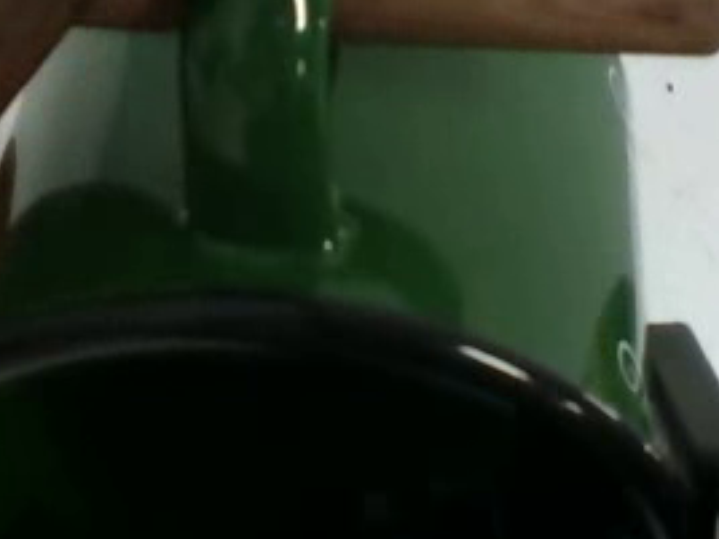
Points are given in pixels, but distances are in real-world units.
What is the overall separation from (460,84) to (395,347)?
0.04m

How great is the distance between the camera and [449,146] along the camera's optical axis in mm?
161

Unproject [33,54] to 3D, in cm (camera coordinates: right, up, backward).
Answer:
(-3.0, 1.9, -14.6)

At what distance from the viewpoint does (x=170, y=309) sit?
141 mm

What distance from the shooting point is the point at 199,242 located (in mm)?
145

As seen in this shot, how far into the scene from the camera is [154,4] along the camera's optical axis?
0.511 feet

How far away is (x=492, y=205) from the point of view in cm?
15.7

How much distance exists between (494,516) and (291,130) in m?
0.04

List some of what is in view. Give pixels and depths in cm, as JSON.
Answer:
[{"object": "mug", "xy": [371, 231], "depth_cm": 14.8}]

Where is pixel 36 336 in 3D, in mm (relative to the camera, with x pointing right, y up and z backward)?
(-29, -6, -144)

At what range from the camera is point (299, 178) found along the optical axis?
0.14 meters

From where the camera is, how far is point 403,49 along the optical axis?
170mm

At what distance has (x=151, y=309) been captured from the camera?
0.14 meters
